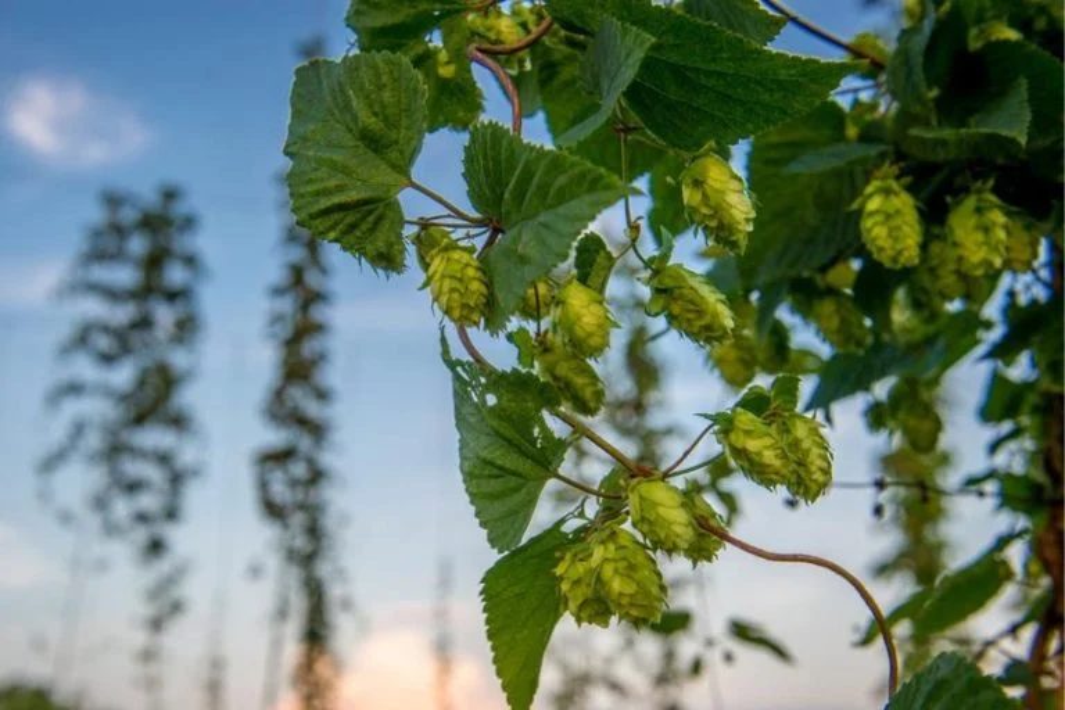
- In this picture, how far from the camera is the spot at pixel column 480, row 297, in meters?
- approximately 0.679 m
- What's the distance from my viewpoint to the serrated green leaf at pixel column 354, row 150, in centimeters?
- approximately 71.1 cm
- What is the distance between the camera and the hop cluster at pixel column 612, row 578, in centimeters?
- approximately 67.5 cm
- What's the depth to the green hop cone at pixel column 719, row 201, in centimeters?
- approximately 71.7 cm
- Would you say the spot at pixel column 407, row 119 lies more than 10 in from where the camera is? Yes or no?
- yes
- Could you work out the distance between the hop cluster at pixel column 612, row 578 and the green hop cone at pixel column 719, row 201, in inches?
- approximately 5.8 in
